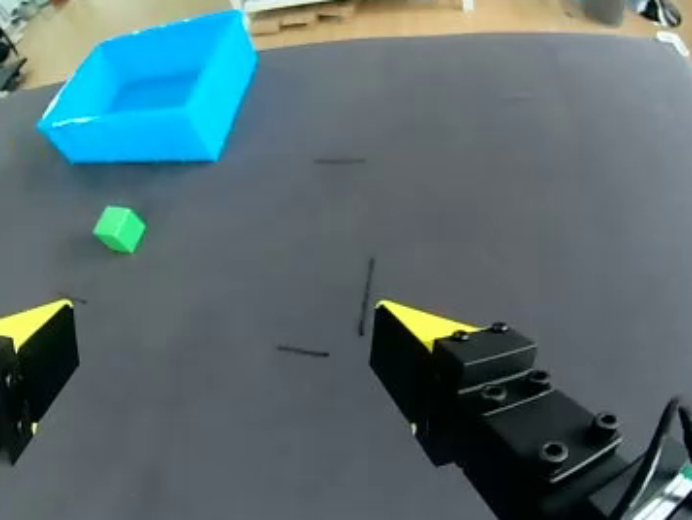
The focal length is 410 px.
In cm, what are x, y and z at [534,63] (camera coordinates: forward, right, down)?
(35.8, 20.6, -18.2)

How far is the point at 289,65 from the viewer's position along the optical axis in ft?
1.393

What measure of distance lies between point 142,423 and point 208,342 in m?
0.082

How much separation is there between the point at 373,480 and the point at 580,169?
0.271 m

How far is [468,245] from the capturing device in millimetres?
291

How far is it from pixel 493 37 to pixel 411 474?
41.3 cm

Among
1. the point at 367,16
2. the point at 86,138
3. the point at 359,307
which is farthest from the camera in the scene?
the point at 367,16

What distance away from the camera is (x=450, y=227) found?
30.0 cm

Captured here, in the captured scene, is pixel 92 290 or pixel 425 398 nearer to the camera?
pixel 425 398

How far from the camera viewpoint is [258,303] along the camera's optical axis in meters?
0.298

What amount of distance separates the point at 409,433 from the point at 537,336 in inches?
3.96

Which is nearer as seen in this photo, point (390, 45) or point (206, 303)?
point (206, 303)

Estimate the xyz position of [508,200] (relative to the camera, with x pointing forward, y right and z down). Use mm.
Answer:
(300, 128, -39)

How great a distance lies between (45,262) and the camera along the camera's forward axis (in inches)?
13.61

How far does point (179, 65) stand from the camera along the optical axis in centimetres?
43.9

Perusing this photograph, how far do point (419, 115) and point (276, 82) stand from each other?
0.168 m

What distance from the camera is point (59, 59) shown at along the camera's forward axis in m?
2.063

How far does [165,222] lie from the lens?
349mm

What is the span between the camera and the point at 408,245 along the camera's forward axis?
0.983 ft

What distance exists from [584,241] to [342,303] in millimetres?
186

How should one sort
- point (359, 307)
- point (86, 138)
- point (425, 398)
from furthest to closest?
point (86, 138)
point (359, 307)
point (425, 398)

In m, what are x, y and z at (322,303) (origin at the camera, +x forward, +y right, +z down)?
(0.290, -0.016, 0.031)

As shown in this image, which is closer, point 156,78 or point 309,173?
point 309,173
